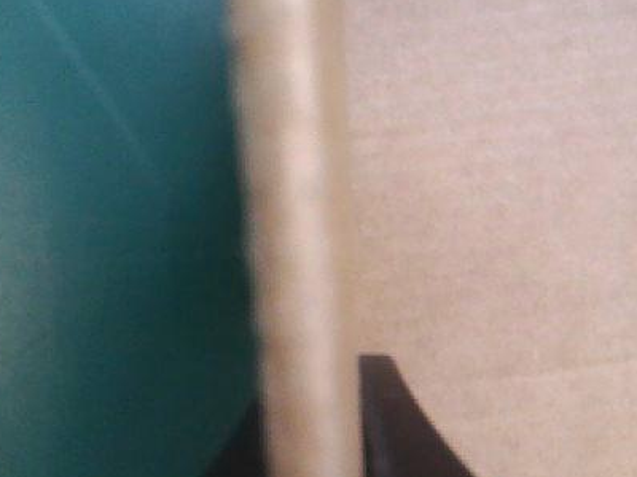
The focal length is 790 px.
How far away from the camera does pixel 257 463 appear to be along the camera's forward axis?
8.7 cm

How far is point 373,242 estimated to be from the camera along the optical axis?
136mm

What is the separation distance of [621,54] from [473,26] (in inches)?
0.99

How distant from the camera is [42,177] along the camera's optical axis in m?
0.146

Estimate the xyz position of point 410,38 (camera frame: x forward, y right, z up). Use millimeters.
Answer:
(129, 15, 33)

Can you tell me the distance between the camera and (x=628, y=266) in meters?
0.138

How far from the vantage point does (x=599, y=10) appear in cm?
12.8

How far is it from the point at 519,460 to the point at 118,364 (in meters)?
0.078

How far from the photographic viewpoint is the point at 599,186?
13.5 centimetres

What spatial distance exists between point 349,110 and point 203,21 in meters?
0.032

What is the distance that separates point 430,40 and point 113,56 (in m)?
0.057

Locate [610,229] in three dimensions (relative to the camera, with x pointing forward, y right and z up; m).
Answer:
(0.137, 0.051, 0.002)

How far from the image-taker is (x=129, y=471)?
0.161 metres

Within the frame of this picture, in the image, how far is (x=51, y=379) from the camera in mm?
156

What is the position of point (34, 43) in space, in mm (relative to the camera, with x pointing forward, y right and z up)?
(141, -51, 35)

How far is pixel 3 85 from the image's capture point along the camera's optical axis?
14.2 cm

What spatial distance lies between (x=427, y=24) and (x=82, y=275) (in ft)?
0.259
